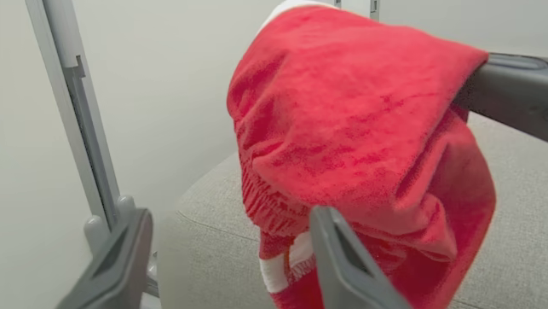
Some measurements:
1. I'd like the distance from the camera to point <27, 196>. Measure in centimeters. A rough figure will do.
The range from the camera to point <27, 196> is 59 centimeters.
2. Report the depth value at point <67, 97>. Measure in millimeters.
Looking through the camera, point <67, 97> is about 644 millimeters away.
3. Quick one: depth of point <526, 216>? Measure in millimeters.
Measured from the camera, point <526, 216> is 394 millimeters away.
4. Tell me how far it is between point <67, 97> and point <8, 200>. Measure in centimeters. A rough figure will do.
The straight-line distance between point <67, 97> and point <8, 200> is 18 centimeters.
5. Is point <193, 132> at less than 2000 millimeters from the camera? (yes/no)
yes
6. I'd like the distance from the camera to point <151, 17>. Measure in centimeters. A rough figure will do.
The camera sees point <151, 17> at a depth of 78 centimeters.
